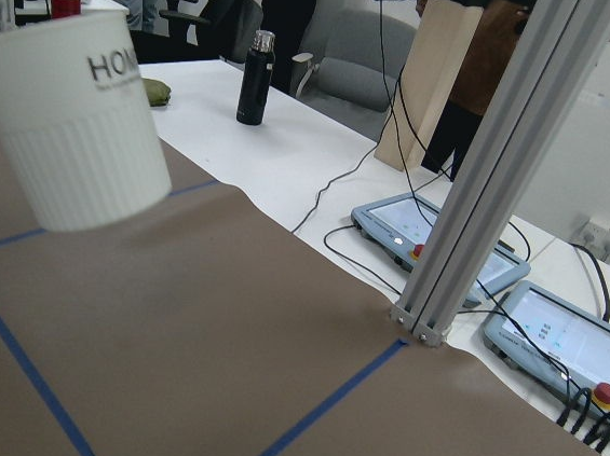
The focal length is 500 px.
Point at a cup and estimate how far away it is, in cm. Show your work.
Position in the image: (58, 81)
Edges: (2, 142), (147, 101)
Apparent size = √((147 - 2)² + (142 - 101)²) = 151 px
Actual size ≈ 8.5 cm
Distance = focal length · actual size / apparent size = 500 · 8.5 / 151 = 28.1 cm
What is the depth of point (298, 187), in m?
1.097
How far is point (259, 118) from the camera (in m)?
1.321
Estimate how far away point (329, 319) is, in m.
0.609
